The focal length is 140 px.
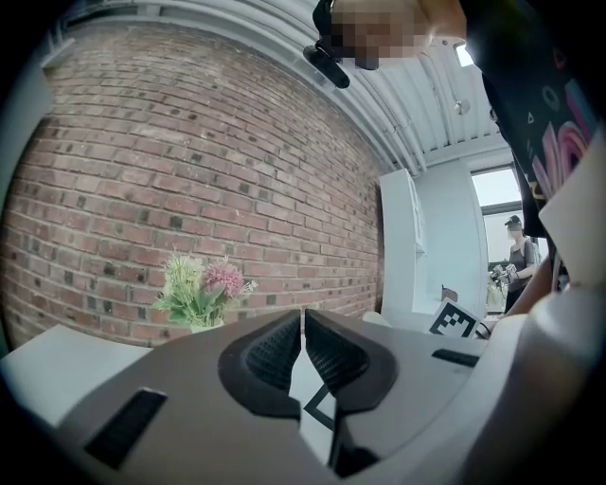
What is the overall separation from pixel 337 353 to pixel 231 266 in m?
0.23

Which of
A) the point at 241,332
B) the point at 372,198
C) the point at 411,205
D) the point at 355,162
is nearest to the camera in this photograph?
the point at 241,332

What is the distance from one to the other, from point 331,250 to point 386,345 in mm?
780

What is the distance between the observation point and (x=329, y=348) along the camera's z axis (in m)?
0.07

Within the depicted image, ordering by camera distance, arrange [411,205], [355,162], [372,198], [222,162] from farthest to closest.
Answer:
[372,198]
[355,162]
[411,205]
[222,162]

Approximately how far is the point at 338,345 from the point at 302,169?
799mm

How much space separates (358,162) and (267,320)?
1457 mm

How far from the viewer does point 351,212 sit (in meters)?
1.00

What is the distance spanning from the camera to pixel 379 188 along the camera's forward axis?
1.45 m

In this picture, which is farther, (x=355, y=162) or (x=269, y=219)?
(x=355, y=162)

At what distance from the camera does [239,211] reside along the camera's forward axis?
506 mm

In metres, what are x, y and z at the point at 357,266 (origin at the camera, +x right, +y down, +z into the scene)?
(0.396, 0.200, 0.990)

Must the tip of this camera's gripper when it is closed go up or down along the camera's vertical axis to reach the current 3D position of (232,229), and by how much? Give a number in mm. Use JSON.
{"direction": "up", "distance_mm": 87}

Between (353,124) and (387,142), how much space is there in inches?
23.22

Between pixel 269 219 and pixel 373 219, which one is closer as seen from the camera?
pixel 269 219

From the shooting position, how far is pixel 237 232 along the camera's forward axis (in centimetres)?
49.6

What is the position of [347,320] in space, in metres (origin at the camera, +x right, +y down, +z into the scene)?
(0.027, 0.050, 0.079)

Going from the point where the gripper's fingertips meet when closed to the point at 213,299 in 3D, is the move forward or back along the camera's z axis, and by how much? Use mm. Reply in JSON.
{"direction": "forward", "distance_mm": 96}

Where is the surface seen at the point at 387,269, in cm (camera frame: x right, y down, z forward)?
(73.7, 26.5, 112.3)

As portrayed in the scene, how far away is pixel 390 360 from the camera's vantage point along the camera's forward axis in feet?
0.14

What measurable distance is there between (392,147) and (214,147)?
7.111 ft

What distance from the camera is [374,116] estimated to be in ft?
4.08

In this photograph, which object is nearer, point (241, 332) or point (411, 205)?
point (241, 332)

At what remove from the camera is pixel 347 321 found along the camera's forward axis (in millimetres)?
78

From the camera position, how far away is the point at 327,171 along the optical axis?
86.7cm

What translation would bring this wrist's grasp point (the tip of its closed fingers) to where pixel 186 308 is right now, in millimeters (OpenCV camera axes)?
(-184, 51, 58)

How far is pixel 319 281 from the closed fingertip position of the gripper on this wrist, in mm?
653
